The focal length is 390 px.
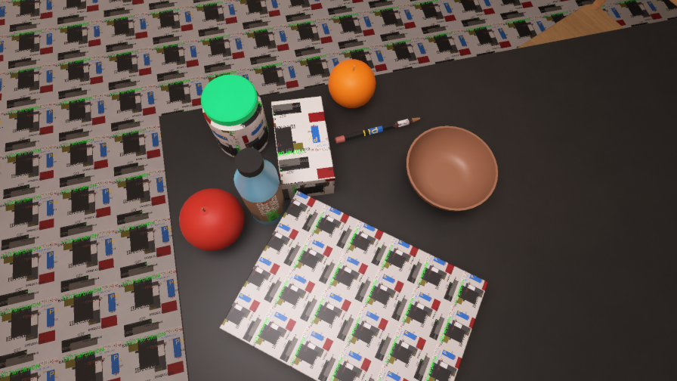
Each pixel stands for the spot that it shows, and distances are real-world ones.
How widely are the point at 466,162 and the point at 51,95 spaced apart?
1818mm

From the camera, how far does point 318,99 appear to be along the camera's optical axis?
575 mm

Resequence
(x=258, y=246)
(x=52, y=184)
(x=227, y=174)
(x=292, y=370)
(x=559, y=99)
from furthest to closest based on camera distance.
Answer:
(x=52, y=184) > (x=559, y=99) > (x=227, y=174) > (x=258, y=246) > (x=292, y=370)

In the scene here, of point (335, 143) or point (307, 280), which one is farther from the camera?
point (335, 143)

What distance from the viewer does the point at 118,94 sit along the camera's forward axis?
1694 millimetres

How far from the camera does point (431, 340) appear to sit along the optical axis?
0.480m

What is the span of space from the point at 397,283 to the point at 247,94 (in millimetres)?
313

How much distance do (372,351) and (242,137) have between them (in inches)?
12.76

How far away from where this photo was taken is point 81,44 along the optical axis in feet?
5.832

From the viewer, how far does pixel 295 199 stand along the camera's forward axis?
0.536 meters

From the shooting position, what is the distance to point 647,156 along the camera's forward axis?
2.082ft

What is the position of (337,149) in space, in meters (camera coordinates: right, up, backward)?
(-0.002, 0.065, -0.618)

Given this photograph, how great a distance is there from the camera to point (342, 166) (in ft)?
1.994

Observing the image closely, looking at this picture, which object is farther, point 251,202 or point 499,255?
point 499,255

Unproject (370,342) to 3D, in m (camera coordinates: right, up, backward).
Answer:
(0.039, -0.184, -0.476)

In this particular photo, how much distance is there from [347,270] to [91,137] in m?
1.549

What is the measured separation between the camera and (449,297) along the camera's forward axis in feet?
1.635

